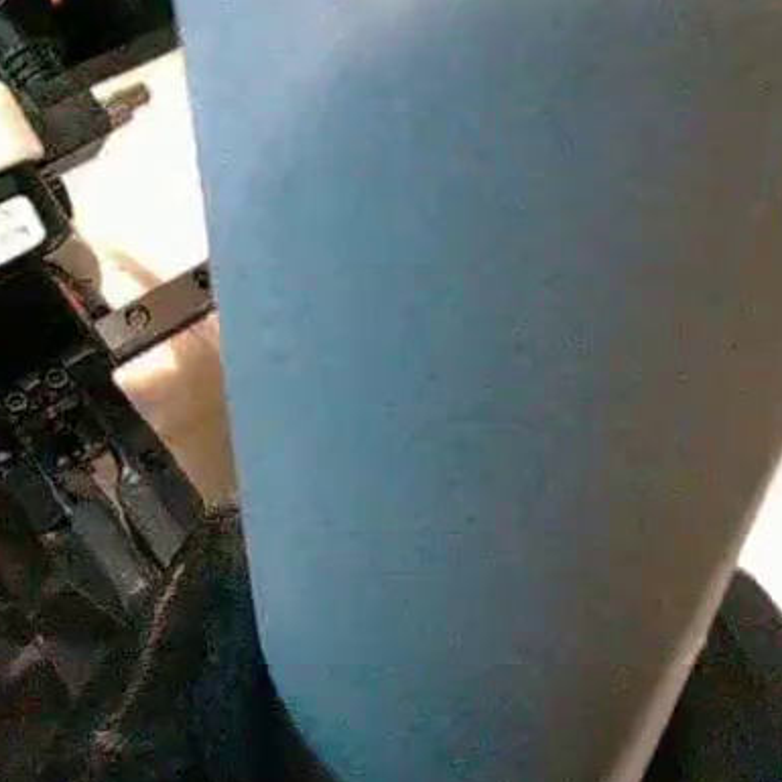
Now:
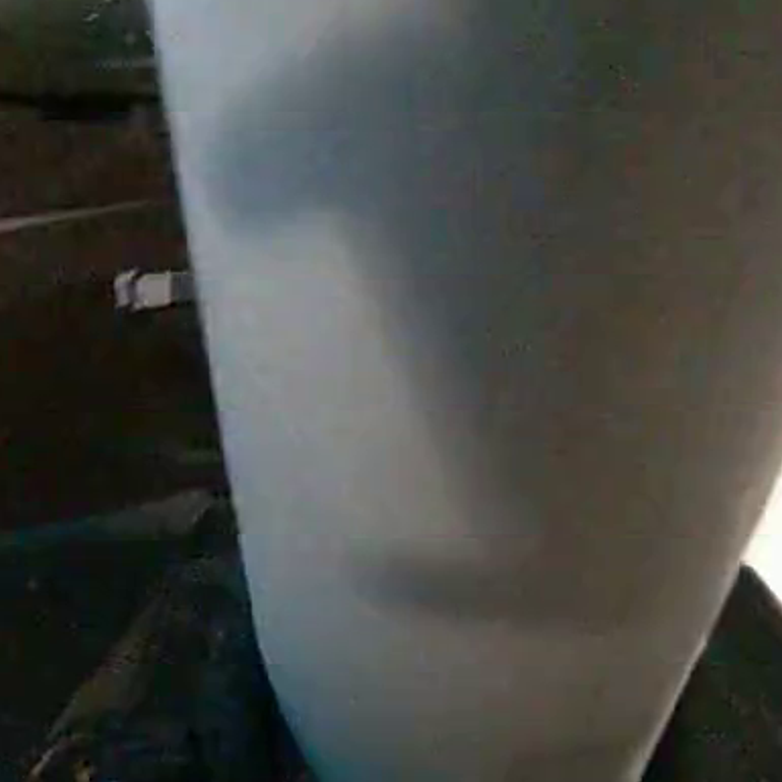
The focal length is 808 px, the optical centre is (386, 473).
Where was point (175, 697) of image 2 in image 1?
on the gripper
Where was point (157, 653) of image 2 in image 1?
on the gripper
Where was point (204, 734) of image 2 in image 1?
on the gripper
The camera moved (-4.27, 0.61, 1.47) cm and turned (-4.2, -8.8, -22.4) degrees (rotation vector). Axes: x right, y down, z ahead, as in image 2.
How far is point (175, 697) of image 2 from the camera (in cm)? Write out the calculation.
Same point in image 1: it moves with the camera, so can't triangulate
Depth by eye ≈ 6.6 cm
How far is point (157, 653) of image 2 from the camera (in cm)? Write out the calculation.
Same point in image 1: it moves with the camera, so can't triangulate
Depth by eye ≈ 7.0 cm
